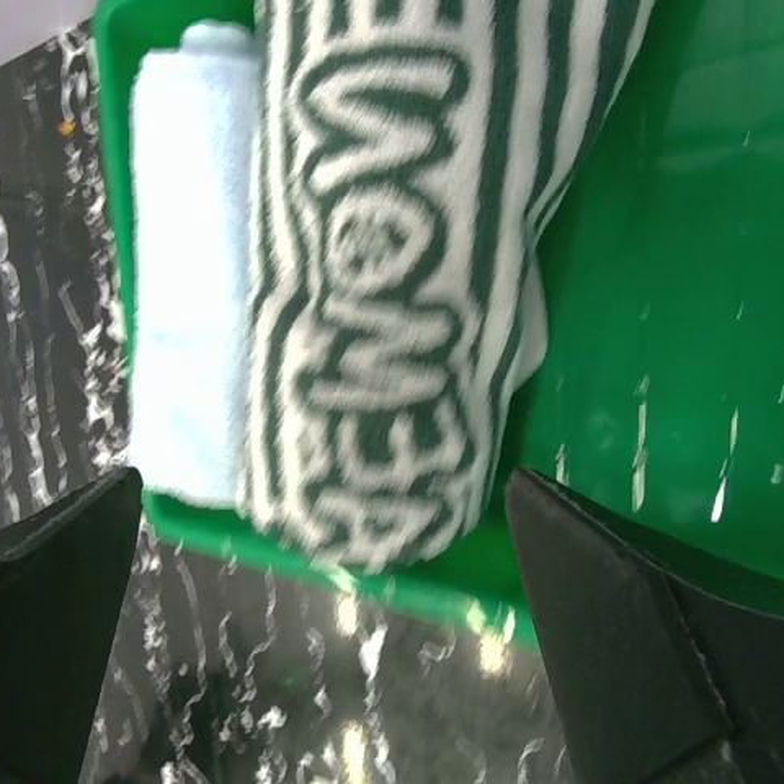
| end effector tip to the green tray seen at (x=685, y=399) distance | 13.8 cm |
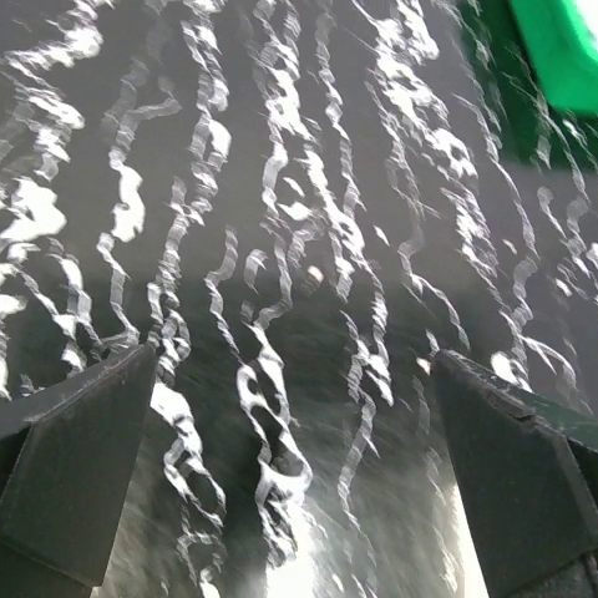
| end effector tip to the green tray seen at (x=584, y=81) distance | 40.7 cm |
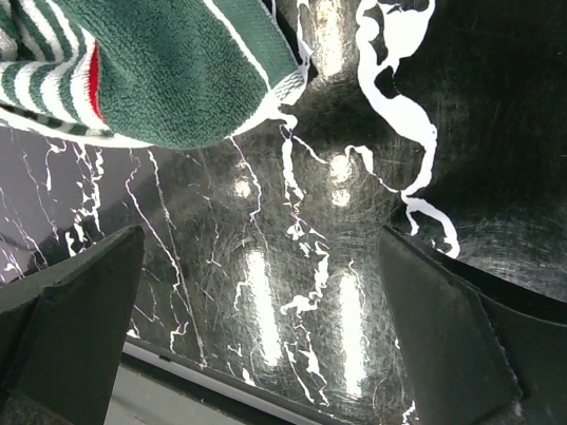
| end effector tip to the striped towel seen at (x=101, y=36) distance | 9.2 cm |
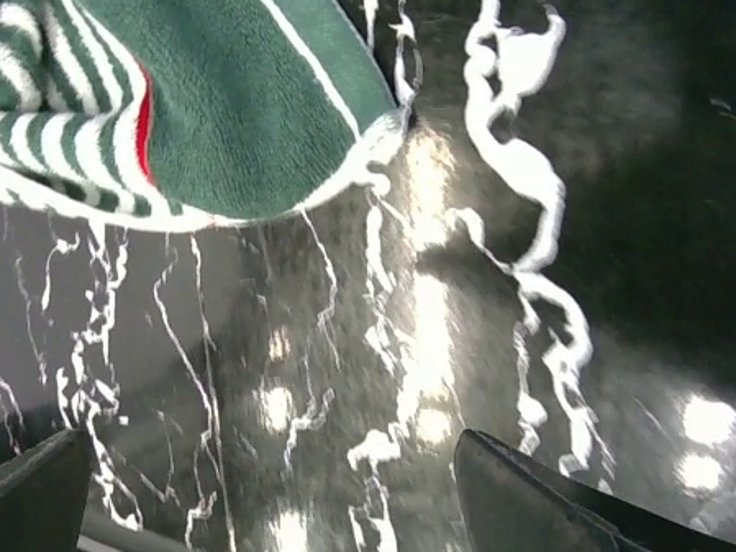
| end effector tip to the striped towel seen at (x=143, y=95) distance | 13.5 cm |
